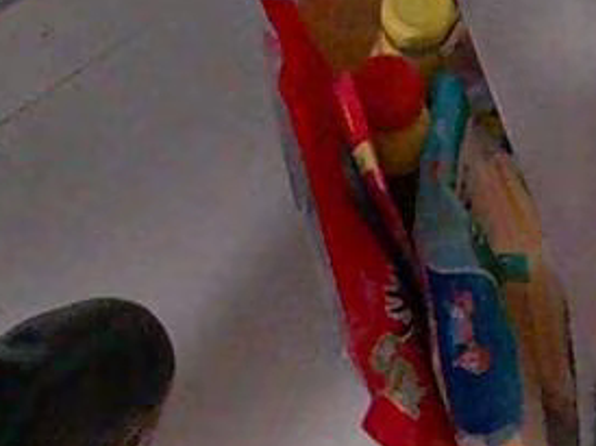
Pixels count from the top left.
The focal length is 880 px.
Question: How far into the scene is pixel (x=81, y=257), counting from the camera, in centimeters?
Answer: Its depth is about 68.6 centimeters.

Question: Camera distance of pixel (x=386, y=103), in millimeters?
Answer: Maybe 372 millimeters.

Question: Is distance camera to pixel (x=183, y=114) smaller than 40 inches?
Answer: yes

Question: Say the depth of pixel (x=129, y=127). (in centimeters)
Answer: Its depth is about 71.0 centimeters.

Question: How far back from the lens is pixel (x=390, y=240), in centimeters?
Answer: Maybe 35.9 centimeters.

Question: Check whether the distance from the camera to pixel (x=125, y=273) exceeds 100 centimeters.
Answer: no

